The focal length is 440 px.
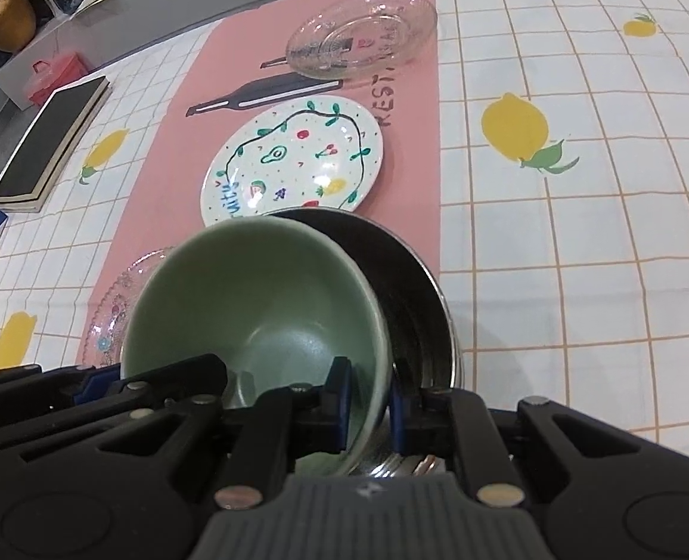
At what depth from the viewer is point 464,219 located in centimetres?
27.4

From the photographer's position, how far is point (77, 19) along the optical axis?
1443 millimetres

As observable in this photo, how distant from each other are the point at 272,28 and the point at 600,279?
1.469ft

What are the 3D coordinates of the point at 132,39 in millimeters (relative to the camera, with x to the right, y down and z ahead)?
(-933, -1017, 1558)

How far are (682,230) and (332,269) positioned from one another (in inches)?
9.09

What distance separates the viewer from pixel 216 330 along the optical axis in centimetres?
16.2

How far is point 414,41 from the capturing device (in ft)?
1.19

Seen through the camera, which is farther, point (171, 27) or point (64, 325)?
point (171, 27)

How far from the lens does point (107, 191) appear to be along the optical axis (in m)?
0.42

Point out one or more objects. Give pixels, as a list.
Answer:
- shiny metal bowl (414,302)

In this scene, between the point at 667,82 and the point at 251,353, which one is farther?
the point at 667,82

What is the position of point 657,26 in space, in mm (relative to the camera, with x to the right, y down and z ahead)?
(291, -237, 291)

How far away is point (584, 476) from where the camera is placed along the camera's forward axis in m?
0.06

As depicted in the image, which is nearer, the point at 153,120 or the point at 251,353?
the point at 251,353

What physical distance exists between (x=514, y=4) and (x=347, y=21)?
0.18m

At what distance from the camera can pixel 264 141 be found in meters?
0.36

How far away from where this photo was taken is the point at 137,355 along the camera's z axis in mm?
142

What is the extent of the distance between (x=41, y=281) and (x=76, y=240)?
0.208 ft
